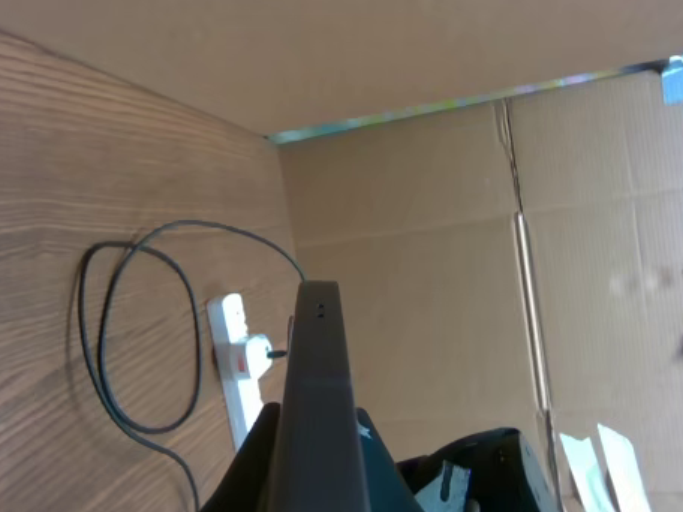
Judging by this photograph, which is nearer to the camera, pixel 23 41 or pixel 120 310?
pixel 23 41

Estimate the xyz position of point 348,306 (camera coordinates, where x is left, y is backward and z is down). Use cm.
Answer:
(-1.2, -98.8, 10.1)

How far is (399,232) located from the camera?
953mm

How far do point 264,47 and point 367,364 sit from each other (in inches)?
26.36

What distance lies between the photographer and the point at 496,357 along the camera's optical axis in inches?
36.94

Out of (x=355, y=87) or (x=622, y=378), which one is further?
(x=622, y=378)

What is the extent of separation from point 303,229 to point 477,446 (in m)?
0.763

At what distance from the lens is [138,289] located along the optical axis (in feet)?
1.576

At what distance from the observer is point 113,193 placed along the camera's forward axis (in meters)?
0.463

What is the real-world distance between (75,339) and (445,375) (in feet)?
2.392

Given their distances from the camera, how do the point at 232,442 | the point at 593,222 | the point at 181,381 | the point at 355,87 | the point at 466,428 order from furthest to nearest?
the point at 466,428 > the point at 593,222 > the point at 355,87 > the point at 232,442 > the point at 181,381

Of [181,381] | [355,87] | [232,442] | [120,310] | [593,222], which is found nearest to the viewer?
[120,310]

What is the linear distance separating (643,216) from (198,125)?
0.760 meters

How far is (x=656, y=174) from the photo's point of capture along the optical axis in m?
0.854

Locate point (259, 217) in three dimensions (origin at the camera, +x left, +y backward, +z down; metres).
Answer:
(0.141, -0.833, -0.066)

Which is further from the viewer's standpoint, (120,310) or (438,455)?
(120,310)

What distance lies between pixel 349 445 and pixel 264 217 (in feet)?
2.640

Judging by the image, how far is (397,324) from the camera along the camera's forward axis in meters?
0.971

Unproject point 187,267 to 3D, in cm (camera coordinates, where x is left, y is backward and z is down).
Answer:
(18.6, -58.1, 1.4)

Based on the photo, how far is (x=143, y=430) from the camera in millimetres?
451

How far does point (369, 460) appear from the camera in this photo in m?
0.070

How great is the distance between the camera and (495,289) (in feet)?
3.041

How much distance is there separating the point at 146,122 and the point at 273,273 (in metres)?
0.381
